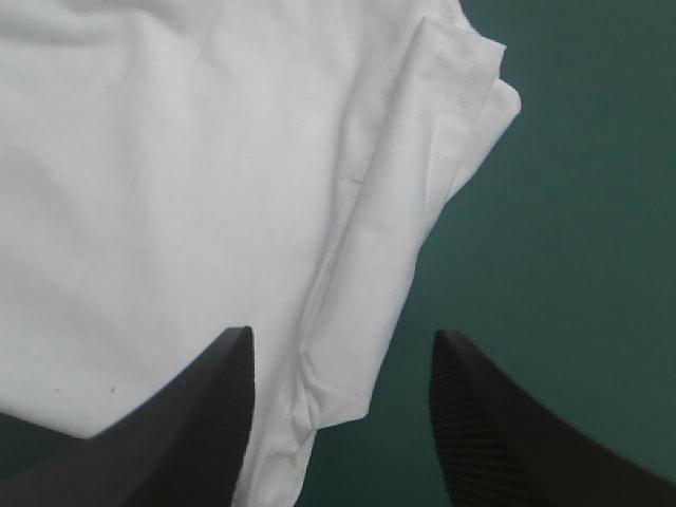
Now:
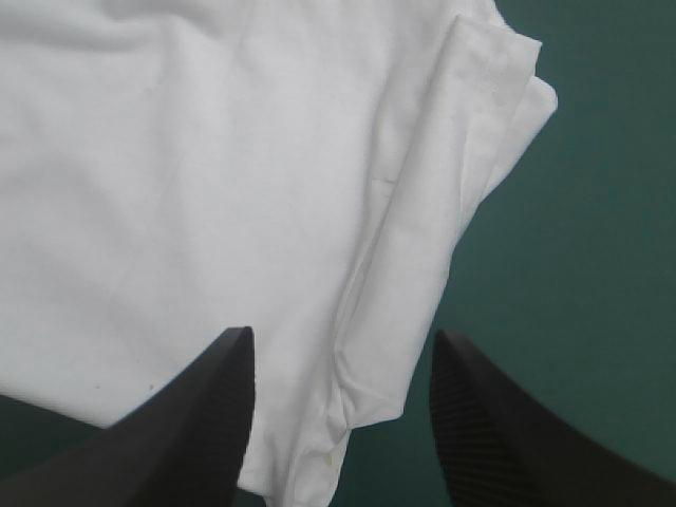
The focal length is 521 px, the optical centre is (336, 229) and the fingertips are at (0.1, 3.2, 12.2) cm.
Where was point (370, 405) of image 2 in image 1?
[335, 405]
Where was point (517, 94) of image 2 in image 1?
[481, 96]
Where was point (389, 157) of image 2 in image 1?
[356, 157]
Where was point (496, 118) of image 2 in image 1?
[462, 120]
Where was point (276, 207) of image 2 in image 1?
[242, 207]
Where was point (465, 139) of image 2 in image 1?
[431, 139]
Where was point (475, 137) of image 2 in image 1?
[441, 138]
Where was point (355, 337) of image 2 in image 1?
[321, 337]
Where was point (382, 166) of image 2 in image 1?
[350, 166]
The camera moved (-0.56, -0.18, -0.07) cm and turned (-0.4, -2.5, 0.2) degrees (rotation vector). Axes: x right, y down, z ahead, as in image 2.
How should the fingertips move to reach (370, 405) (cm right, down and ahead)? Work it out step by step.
Match in image 1: (335, 405)
Lens distortion: small
Without the rotation = (335, 405) rotated by (0.4, 2.5, -0.2) degrees = (358, 401)
Shift in x = 358 - 370 = -12 px
Pixels from centre = 358 - 336 = 22 px
Depth = (focal length · move right - pixels from centre · move ahead) / shift = (521 · (-0.56) - 22 · (-0.07)) / (-12) = (-291.76 - (-1.54)) / (-12) = -290.22 / (-12) = 24.2 cm
Right of the camera = (x - centre x) · depth / focal length = (370 - 336) · 24.2 / 521 = 1.6 cm
Down from the camera = (y - centre y) · depth / focal length = (405 - 229) · 24.2 / 521 = 8.2 cm
Offset = (right, down, depth) - fingertips = (1.6, 8.2, 24.2) - (0.1, 3.2, 12.2) = (1.5, 5.0, 12.0) cm
Between the fingers? no
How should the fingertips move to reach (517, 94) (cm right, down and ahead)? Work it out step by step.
Match in image 1: (481, 96)
Lens distortion: small
Without the rotation = (481, 96) rotated by (0.4, 2.5, -0.2) degrees = (506, 90)
Shift in x = 506 - 517 = -11 px
Pixels from centre = 506 - 336 = 170 px
Depth = (focal length · move right - pixels from centre · move ahead) / shift = (521 · (-0.56) - 170 · (-0.07)) / (-11) = (-291.76 - (-11.9)) / (-11) = -279.86 / (-11) = 25.4 cm
Right of the camera = (x - centre x) · depth / focal length = (517 - 336) · 25.4 / 521 = 8.8 cm
Down from the camera = (y - centre y) · depth / focal length = (94 - 229) · 25.4 / 521 = -6.6 cm
Offset = (right, down, depth) - fingertips = (8.8, -6.6, 25.4) - (0.1, 3.2, 12.2) = (8.7, -9.8, 13.2) cm
Between the fingers? no
